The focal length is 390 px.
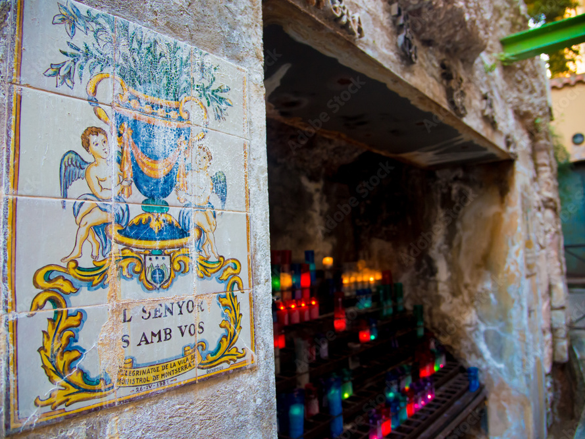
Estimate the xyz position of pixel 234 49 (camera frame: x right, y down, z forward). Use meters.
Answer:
(-0.14, -0.42, 0.98)

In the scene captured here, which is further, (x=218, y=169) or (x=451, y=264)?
(x=451, y=264)

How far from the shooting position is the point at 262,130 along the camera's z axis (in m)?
1.02

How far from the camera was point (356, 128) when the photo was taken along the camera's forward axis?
2.45 metres

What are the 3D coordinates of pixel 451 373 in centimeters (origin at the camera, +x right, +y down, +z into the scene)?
(131, 127, 329)

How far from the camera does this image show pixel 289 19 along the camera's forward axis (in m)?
1.23

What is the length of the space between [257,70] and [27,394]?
86cm

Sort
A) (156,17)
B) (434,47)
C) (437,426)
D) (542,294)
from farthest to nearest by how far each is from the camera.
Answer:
(542,294) → (437,426) → (434,47) → (156,17)

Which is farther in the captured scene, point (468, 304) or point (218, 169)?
point (468, 304)

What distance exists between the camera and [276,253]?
2603mm

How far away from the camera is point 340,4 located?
1.31m

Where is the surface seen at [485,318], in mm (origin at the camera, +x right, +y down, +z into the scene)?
(1618, 832, 3345)

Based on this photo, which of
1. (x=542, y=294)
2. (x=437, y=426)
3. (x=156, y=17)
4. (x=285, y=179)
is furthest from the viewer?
(x=542, y=294)

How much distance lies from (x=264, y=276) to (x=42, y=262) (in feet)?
1.60

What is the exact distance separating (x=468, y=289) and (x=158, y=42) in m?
3.35

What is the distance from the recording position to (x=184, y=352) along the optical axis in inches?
31.1

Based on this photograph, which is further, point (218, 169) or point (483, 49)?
point (483, 49)

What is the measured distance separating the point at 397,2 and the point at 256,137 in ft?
4.04

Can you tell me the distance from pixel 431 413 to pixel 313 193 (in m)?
1.84

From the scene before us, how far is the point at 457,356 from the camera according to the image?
3.50 metres

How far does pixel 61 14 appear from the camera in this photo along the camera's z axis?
690 millimetres

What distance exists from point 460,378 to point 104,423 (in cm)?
329

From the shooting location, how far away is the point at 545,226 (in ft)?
14.3
